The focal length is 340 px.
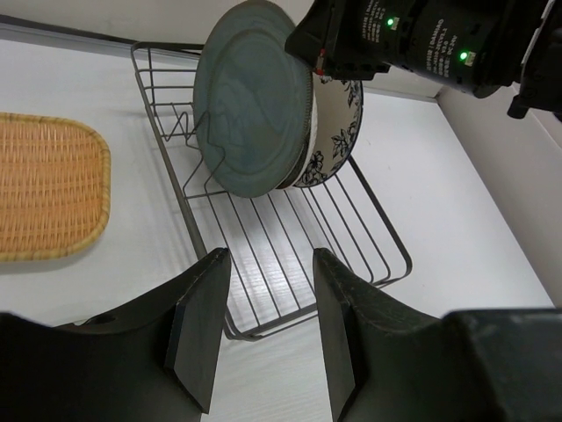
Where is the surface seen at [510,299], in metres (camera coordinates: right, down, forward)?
(0.426, 0.156, 0.637)

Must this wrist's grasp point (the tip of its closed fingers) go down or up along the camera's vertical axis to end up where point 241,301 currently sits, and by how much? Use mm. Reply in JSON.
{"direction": "down", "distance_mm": 93}

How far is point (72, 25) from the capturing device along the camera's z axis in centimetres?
54.8

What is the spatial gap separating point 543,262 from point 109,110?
2.895ft

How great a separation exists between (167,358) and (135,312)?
14 millimetres

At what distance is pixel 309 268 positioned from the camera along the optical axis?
49.8cm

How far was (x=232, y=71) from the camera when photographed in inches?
17.21

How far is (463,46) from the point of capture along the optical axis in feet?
0.628

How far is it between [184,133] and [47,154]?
7.35 inches

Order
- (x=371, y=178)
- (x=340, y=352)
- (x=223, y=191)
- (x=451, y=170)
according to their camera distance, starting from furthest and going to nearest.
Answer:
1. (x=451, y=170)
2. (x=371, y=178)
3. (x=223, y=191)
4. (x=340, y=352)

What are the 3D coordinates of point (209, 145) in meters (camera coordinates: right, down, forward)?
(-0.103, -0.098, 0.477)

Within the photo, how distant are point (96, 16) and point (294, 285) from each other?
0.526 m

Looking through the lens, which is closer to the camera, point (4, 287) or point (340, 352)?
point (340, 352)

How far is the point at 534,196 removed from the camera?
0.745m

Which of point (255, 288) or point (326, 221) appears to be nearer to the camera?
point (255, 288)

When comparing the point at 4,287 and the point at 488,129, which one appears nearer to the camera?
the point at 4,287

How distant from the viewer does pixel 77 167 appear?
42.7 centimetres

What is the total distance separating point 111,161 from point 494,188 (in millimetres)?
827

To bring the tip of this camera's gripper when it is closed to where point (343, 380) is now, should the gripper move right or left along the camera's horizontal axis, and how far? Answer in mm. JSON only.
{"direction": "right", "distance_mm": 20}

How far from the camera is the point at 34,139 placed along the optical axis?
423 millimetres

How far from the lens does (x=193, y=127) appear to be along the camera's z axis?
546mm

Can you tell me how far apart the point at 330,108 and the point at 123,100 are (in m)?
0.317

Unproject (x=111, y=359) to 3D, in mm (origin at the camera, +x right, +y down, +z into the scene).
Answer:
(-25, 21, 50)

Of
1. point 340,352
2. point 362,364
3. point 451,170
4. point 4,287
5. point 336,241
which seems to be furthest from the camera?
point 451,170

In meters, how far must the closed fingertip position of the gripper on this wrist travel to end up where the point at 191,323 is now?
0.063

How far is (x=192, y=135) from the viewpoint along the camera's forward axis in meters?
0.540

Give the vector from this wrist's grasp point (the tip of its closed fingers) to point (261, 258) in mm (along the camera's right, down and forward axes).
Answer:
(-25, 43, 328)
